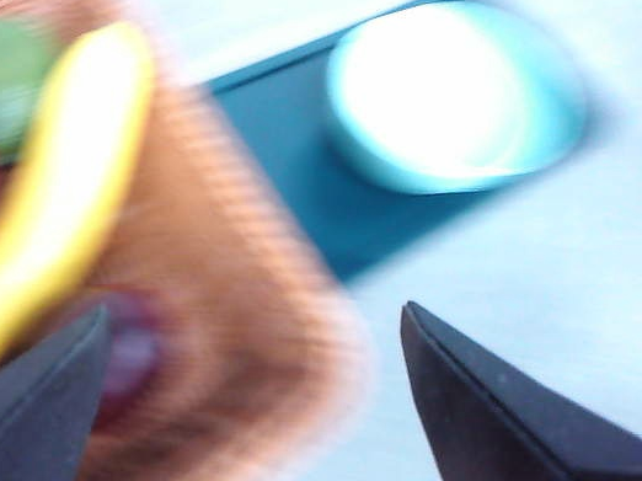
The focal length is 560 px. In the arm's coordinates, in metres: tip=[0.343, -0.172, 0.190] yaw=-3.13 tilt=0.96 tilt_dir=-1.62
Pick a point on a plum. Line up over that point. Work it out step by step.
Plum: at (132, 352)
Where the gripper would land: (239, 432)
Gap right in the image ≈ -0.043 m
Gap up in the image ≈ 0.025 m
Image right, in the arm's axes = (cos(yaw), sin(yaw)) = (cos(-3.13), sin(-3.13)) = (-1.000, -0.012)
Image up, in the arm's axes = (-sin(yaw), cos(yaw)) = (0.012, -1.000)
Move = gap right * image right + gap up * image up = -0.043 * (-1.000, -0.012) + 0.025 * (0.012, -1.000) = (0.043, -0.024) m
New position = tip + move = (0.343, -0.172) + (0.043, -0.024) = (0.386, -0.196) m
Distance to move = sqrt(0.043^2 + (-0.024)^2) = 0.049 m
Already lined up (within 0.02 m)? 0.049 >= 0.02, so no
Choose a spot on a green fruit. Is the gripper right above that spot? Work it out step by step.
Green fruit: at (3, 75)
Where the gripper would land: (239, 432)
Gap right in the image ≈ -0.119 m
Gap up in the image ≈ 0.156 m
Image right, in the arm's axes = (cos(yaw), sin(yaw)) = (cos(-3.13), sin(-3.13)) = (-1.000, -0.012)
Image up, in the arm's axes = (-sin(yaw), cos(yaw)) = (0.012, -1.000)
Move = gap right * image right + gap up * image up = -0.119 * (-1.000, -0.012) + 0.156 * (0.012, -1.000) = (0.121, -0.155) m
New position = tip + move = (0.343, -0.172) + (0.121, -0.155) = (0.464, -0.327) m
Distance to move = sqrt(0.121^2 + (-0.155)^2) = 0.197 m
Lined up (within 0.02 m)? 0.197 >= 0.02, so no
